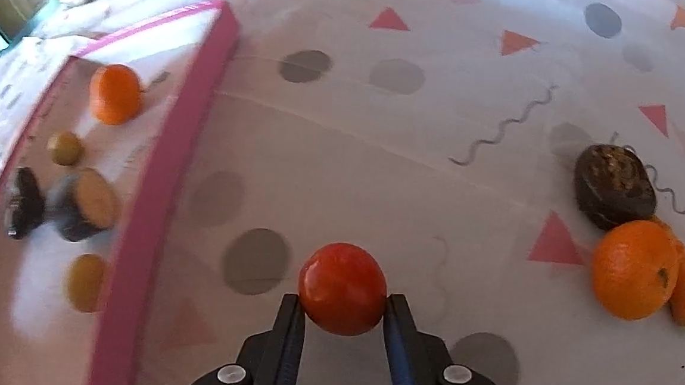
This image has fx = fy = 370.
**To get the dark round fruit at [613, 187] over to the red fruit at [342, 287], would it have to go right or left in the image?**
left

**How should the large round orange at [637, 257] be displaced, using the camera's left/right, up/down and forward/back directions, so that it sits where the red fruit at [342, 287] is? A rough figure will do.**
left by 105 millimeters / down by 6 millimeters / forward by 9 millimeters

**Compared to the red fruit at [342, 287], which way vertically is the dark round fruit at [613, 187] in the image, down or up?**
up

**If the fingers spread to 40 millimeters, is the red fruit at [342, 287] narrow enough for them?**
yes

